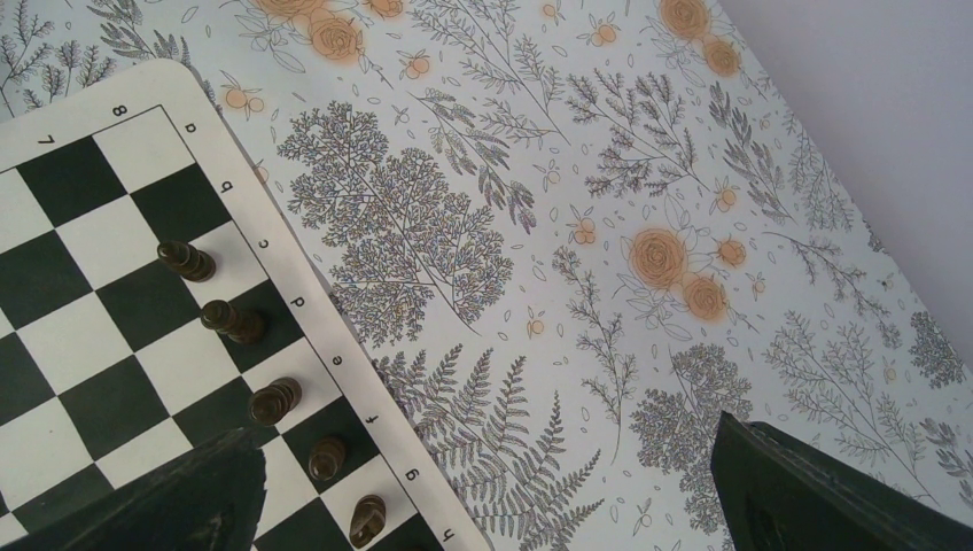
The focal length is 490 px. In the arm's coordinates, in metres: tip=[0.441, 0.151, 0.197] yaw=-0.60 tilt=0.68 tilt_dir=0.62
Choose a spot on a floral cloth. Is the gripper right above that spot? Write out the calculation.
Floral cloth: at (592, 246)
Spot straight below the gripper: (415, 401)
Error right in the picture ≈ 0.107 m
Error up in the picture ≈ 0.093 m
Picture right, in the arm's axes = (cos(yaw), sin(yaw)) = (cos(-0.60), sin(-0.60)) = (0.825, -0.565)
Picture up, in the arm's axes = (-sin(yaw), cos(yaw)) = (0.565, 0.825)
Move = error right × picture right + error up × picture up = 0.107 × (0.825, -0.565) + 0.093 × (0.565, 0.825) = (0.141, 0.016) m
New position = tip + move = (0.441, 0.151) + (0.141, 0.016) = (0.582, 0.167) m
Length of the move = √(0.141² + 0.016²) = 0.142 m
Lined up (within 0.02 m)? 0.142 ≥ 0.02, so no
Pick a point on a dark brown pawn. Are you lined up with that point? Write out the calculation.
Dark brown pawn: at (274, 398)
Spot straight below the gripper: (415, 401)
Error right in the picture ≈ -0.065 m
Error up in the picture ≈ 0.005 m
Picture right, in the arm's axes = (cos(yaw), sin(yaw)) = (cos(-0.60), sin(-0.60)) = (0.825, -0.565)
Picture up, in the arm's axes = (-sin(yaw), cos(yaw)) = (0.565, 0.825)
Move = error right × picture right + error up × picture up = -0.065 × (0.825, -0.565) + 0.005 × (0.565, 0.825) = (-0.051, 0.041) m
New position = tip + move = (0.441, 0.151) + (-0.051, 0.041) = (0.390, 0.192) m
Length of the move = √((-0.051)² + 0.041²) = 0.065 m
Lined up (within 0.02 m)? 0.065 ≥ 0.02, so no
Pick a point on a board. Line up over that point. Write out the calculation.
Board: at (126, 172)
Spot straight below the gripper: (415, 401)
Error right in the picture ≈ -0.154 m
Error up in the picture ≈ 0.119 m
Picture right, in the arm's axes = (cos(yaw), sin(yaw)) = (cos(-0.60), sin(-0.60)) = (0.825, -0.565)
Picture up, in the arm's axes = (-sin(yaw), cos(yaw)) = (0.565, 0.825)
Move = error right × picture right + error up × picture up = -0.154 × (0.825, -0.565) + 0.119 × (0.565, 0.825) = (-0.060, 0.185) m
New position = tip + move = (0.441, 0.151) + (-0.060, 0.185) = (0.381, 0.336) m
Length of the move = √((-0.060)² + 0.185²) = 0.194 m
Lined up to begin with (within 0.02 m)? 0.194 ≥ 0.02, so no
